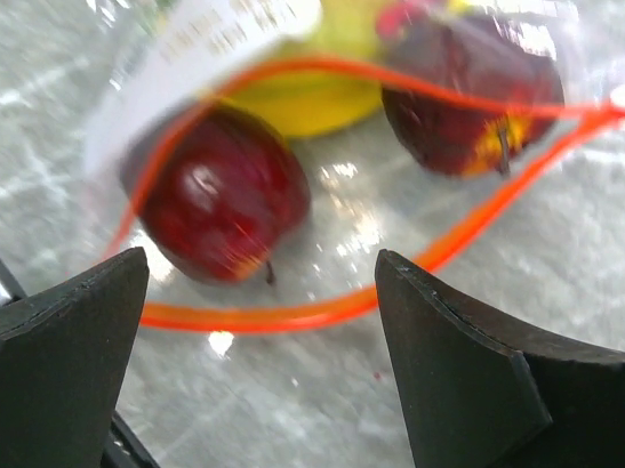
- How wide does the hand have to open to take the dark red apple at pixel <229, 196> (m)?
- approximately 0.073 m
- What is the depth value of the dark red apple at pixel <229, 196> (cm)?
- approximately 18.0 cm
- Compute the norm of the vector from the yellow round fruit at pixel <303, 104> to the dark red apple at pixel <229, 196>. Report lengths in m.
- approximately 0.070 m
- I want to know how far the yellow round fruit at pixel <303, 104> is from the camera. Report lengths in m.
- approximately 0.222 m
